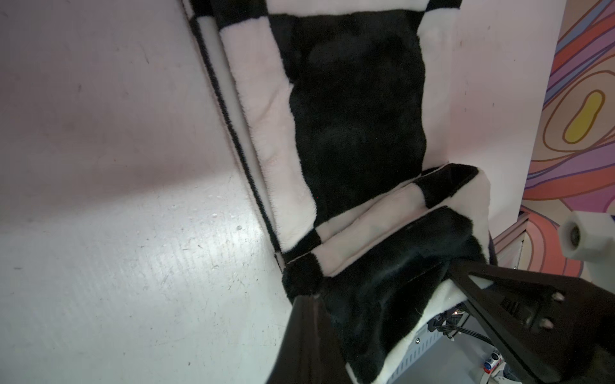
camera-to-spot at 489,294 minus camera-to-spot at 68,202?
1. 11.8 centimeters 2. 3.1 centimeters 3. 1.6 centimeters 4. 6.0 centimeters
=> 4. 6.0 centimeters
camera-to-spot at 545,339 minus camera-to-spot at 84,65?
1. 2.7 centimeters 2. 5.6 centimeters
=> 1. 2.7 centimeters
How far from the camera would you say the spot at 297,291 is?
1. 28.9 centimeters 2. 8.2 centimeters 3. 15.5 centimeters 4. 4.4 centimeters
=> 3. 15.5 centimeters
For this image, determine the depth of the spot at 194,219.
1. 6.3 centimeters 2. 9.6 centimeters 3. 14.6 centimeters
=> 3. 14.6 centimeters
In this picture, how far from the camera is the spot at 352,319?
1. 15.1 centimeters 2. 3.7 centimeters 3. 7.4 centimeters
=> 1. 15.1 centimeters
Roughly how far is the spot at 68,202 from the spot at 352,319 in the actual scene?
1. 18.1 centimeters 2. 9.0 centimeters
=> 1. 18.1 centimeters
